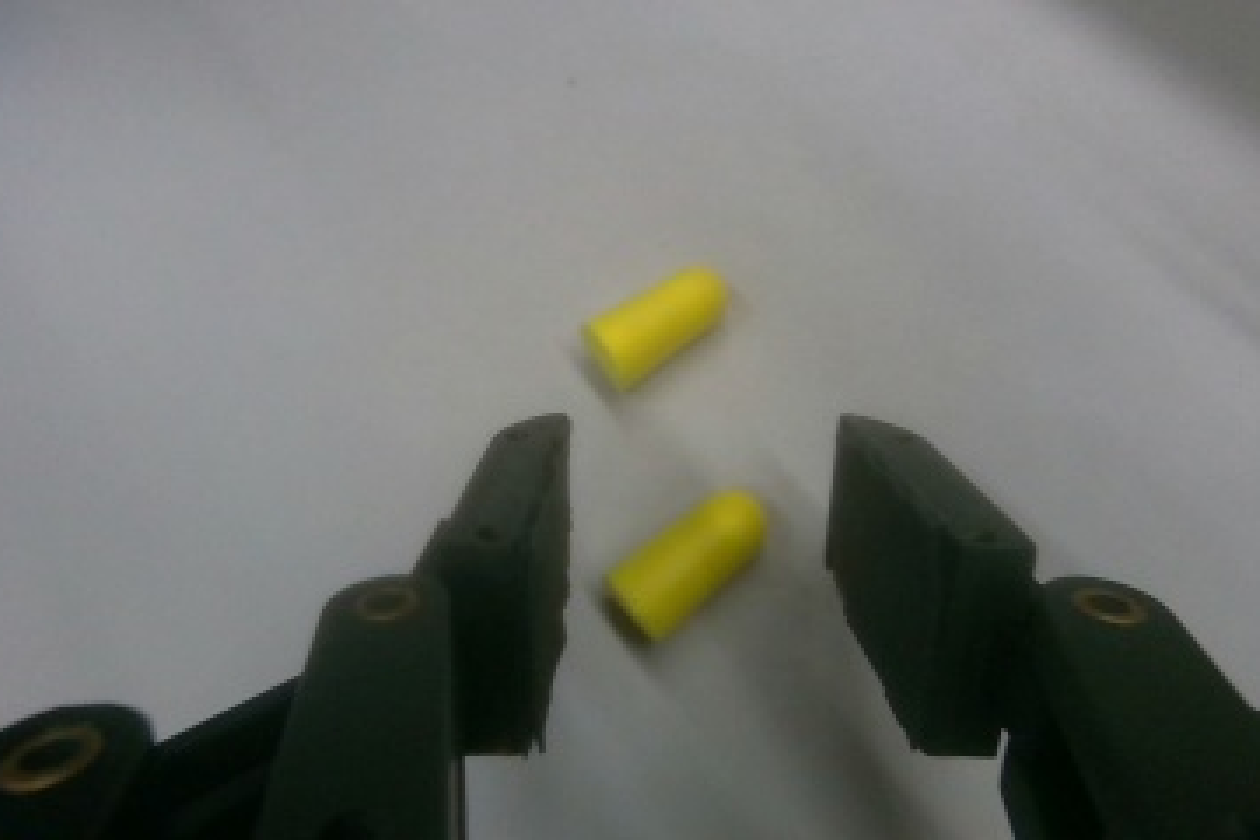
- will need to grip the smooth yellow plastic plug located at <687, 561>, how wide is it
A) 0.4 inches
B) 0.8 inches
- A)
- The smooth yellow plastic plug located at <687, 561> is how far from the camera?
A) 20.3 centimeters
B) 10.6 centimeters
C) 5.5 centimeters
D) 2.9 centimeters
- B)
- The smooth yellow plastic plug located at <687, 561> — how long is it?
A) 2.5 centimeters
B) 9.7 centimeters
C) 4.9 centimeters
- A)
